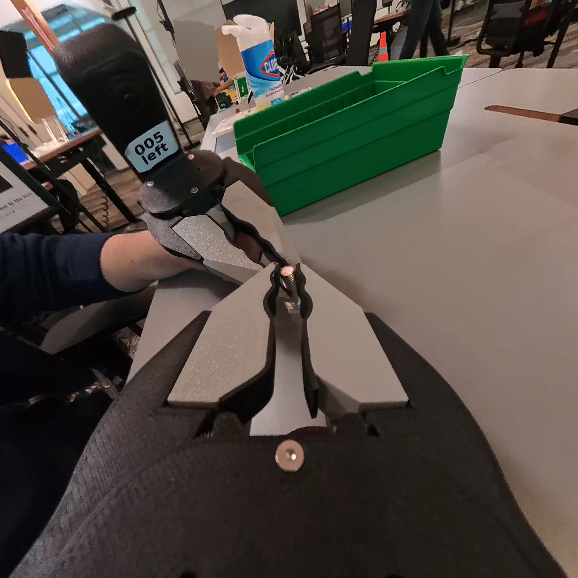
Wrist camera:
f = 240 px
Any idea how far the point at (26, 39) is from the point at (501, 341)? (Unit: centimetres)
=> Approximately 686.9 cm
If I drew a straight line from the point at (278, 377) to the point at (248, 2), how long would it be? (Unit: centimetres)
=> Approximately 714.6 cm
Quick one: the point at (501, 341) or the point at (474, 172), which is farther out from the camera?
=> The point at (474, 172)
